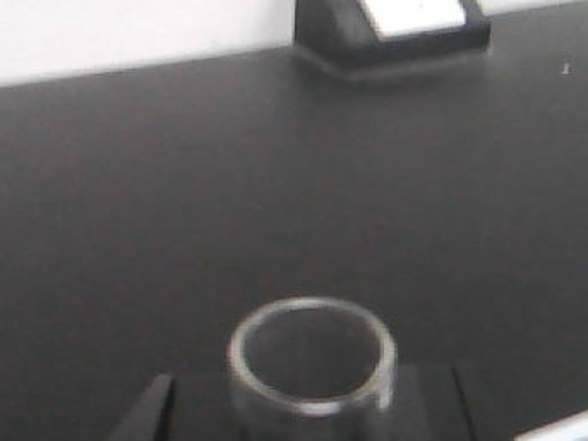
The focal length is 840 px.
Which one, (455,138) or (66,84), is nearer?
(455,138)

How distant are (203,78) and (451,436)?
0.583 m

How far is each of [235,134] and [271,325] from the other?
1.600 ft

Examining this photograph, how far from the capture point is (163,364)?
36.3 centimetres

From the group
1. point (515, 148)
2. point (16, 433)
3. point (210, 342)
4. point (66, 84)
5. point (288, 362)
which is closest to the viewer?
point (288, 362)

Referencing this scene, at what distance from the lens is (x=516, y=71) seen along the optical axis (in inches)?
27.26

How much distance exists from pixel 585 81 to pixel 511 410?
1.338 ft

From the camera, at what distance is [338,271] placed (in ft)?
1.410

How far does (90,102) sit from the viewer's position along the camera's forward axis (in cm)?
60.9

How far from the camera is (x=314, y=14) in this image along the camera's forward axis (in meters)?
0.698

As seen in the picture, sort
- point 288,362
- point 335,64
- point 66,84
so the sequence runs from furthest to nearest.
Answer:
1. point 335,64
2. point 66,84
3. point 288,362

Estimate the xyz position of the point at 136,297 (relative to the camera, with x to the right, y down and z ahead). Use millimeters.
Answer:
(-75, 37, 406)

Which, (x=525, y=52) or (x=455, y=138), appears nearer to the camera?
(x=455, y=138)

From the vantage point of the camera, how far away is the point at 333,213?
0.481 meters

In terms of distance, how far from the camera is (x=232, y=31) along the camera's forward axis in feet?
2.324

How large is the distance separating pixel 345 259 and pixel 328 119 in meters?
0.182

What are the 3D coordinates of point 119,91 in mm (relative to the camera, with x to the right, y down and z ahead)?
(-128, -95, 627)

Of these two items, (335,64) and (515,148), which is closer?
(515,148)

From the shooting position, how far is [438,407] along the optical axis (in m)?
0.103

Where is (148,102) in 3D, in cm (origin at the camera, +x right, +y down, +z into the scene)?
(-10.4, -8.5, 61.3)

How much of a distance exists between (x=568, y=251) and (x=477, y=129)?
0.159m

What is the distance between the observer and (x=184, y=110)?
0.604 metres

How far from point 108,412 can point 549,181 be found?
12.42 inches
